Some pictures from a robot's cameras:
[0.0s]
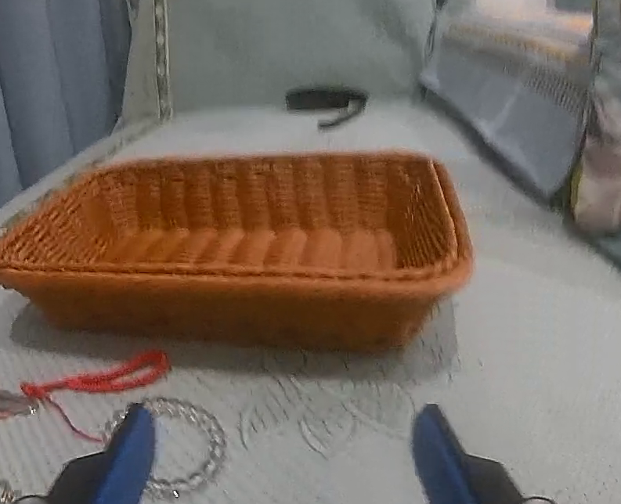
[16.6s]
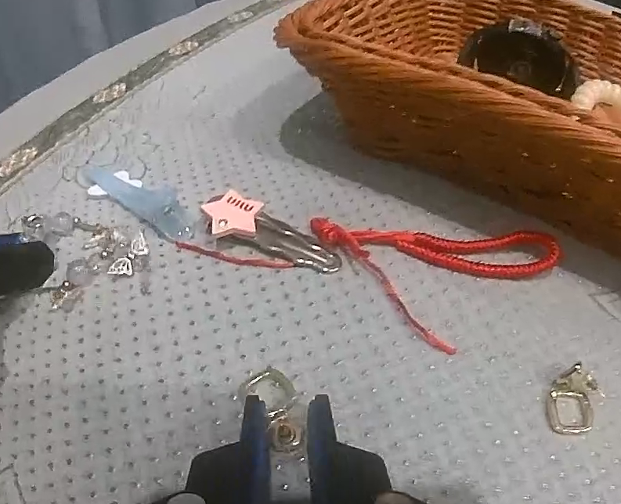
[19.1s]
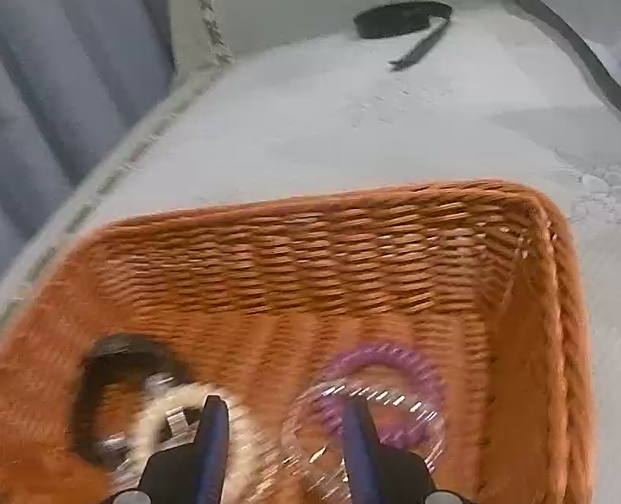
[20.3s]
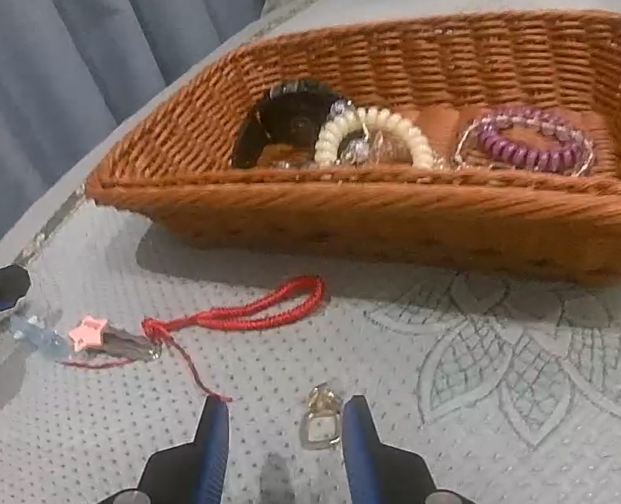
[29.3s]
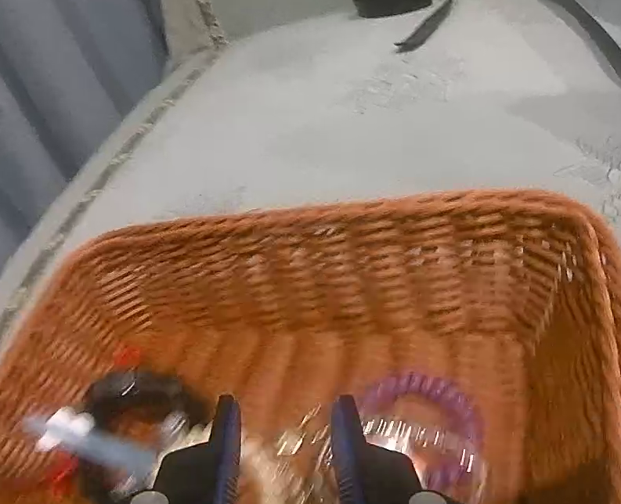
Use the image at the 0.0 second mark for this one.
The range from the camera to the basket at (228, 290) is 216mm.
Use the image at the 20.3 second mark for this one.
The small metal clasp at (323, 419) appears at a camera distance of 160mm.
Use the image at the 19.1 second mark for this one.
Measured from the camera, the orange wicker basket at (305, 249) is 254mm away.
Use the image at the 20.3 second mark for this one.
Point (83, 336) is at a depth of 220mm.
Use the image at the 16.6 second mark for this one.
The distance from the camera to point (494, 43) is 205mm.
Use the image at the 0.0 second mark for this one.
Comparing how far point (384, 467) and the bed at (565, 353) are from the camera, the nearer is point (384, 467).
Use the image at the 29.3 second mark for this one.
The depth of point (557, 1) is 600mm.
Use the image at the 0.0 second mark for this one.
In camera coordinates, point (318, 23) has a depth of 1079mm.
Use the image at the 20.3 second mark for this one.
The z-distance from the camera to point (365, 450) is 96mm.
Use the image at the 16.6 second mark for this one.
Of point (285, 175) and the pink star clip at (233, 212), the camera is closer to the pink star clip at (233, 212).
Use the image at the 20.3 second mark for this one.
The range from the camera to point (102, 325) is 223mm.
